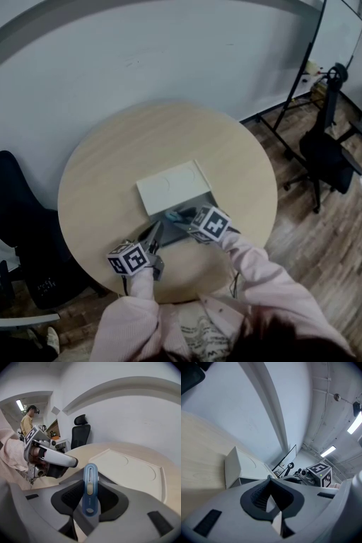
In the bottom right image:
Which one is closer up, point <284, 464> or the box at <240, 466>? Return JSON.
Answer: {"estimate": "box at <240, 466>"}
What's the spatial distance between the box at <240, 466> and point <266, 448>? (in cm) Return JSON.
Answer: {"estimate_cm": 115.2}
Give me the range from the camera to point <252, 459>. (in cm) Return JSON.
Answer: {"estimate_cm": 25.6}
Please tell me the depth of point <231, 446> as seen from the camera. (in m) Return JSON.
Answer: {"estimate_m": 0.348}
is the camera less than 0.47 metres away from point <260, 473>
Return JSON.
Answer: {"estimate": true}
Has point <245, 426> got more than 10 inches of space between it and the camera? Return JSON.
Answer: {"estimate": true}
